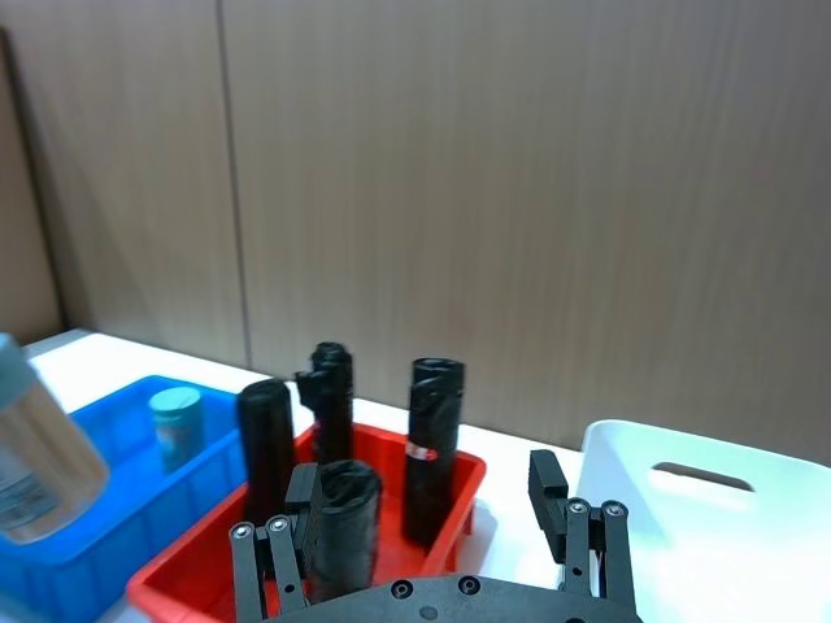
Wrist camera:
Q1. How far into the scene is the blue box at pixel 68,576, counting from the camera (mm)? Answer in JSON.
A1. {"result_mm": 348}

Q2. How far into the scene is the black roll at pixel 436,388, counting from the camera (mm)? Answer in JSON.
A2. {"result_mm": 415}

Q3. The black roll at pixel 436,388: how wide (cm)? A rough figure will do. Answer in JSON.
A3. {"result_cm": 4}

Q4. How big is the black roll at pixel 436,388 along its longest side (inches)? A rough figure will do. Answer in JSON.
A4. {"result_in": 7}

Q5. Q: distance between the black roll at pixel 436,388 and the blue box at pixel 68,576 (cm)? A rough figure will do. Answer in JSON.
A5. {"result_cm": 29}

